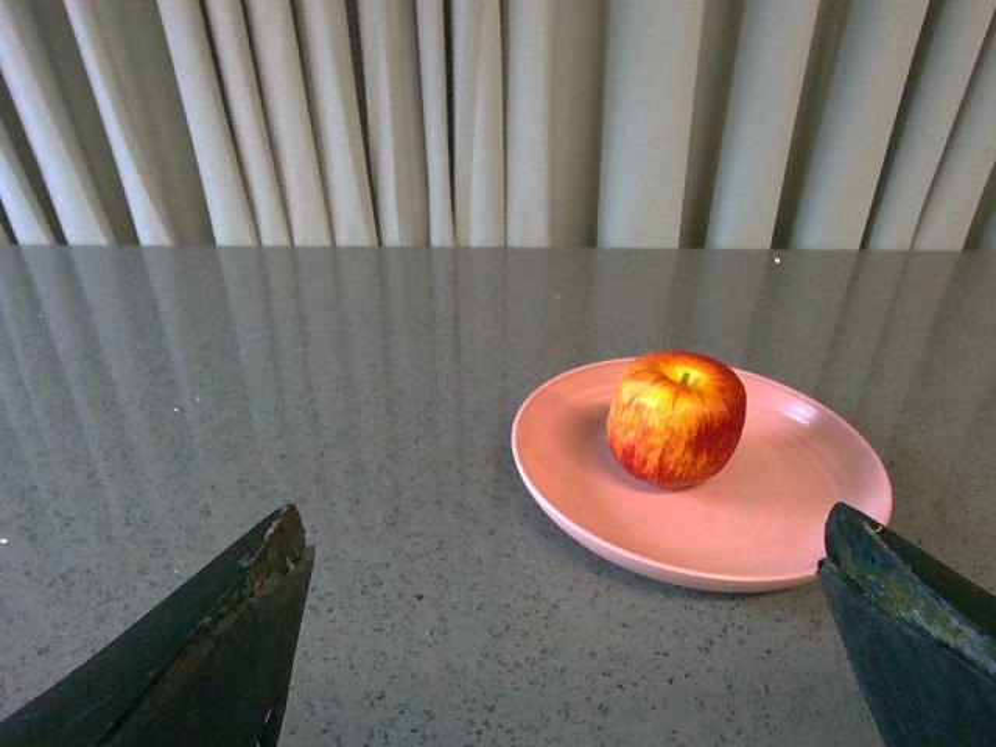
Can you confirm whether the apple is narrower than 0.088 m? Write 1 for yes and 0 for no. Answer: 1
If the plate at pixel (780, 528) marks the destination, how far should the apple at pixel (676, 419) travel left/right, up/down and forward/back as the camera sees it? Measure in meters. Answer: 0.056 m to the right, 0.056 m down, 0.011 m forward.
